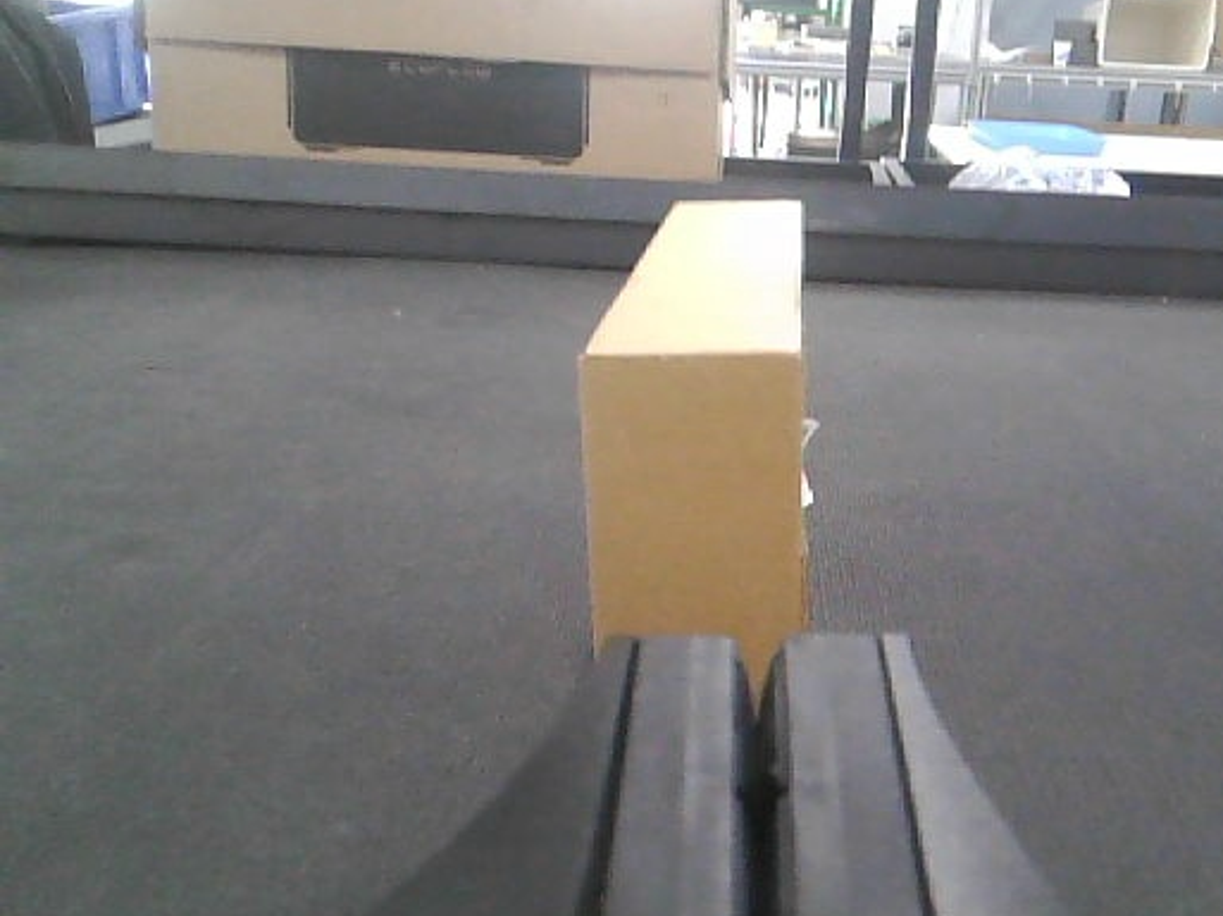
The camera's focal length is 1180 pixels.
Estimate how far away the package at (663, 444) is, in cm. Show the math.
Physical size ≈ 6.0 cm
Edge pixels: (582, 444), (806, 444)
Size in pixels = 806 - 582 = 224 px
Distance = focal length × physical size / size in pixels = 1180 × 6.0 / 224 = 31.6 cm
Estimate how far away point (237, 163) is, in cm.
97.6
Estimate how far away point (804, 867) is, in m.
0.082
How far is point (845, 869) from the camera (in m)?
0.081
